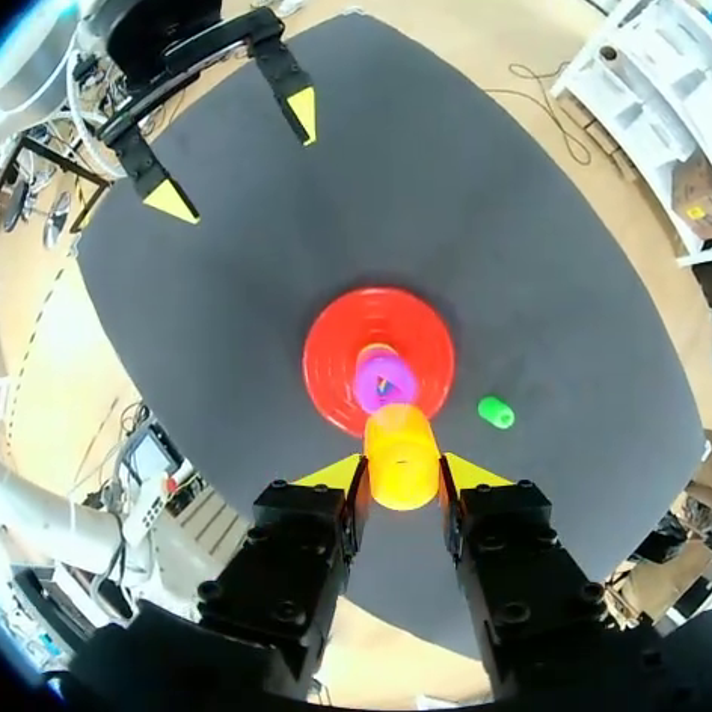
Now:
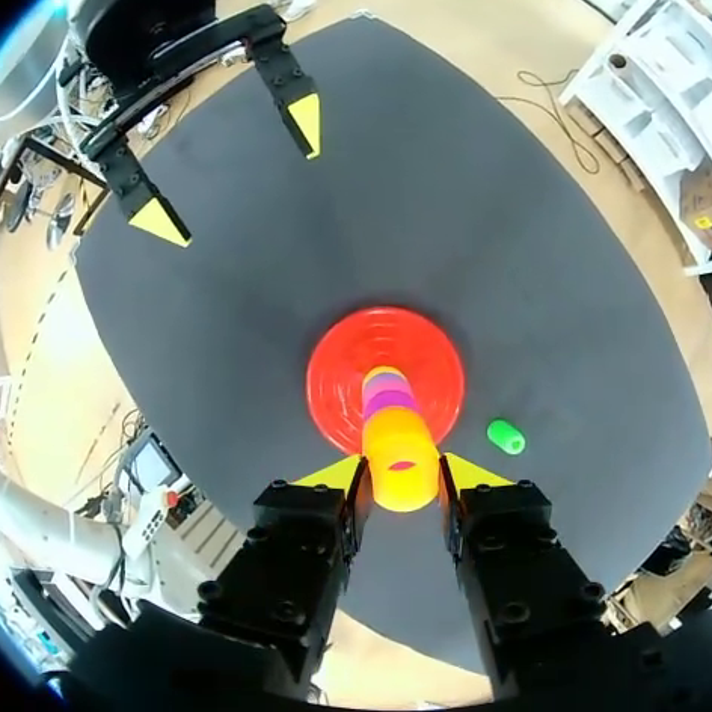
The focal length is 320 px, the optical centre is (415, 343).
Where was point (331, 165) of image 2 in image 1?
[326, 153]
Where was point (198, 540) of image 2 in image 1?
[198, 527]
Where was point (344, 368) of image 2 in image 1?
[339, 346]
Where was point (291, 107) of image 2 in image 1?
[290, 100]
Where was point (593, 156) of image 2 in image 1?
[585, 147]
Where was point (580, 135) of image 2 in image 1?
[571, 126]
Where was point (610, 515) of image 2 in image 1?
[602, 495]
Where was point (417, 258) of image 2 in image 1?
[409, 242]
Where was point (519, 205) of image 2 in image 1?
[507, 192]
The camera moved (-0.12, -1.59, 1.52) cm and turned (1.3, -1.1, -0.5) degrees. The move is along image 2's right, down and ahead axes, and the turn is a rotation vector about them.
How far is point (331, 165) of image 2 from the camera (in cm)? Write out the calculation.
Same point in image 1: (326, 153)
Lens distortion: too large to triangulate
Depth ≈ 33.8 cm
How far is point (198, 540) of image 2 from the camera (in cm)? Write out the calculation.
Same point in image 1: (198, 527)
Lens distortion: too large to triangulate
Depth ≈ 40.5 cm
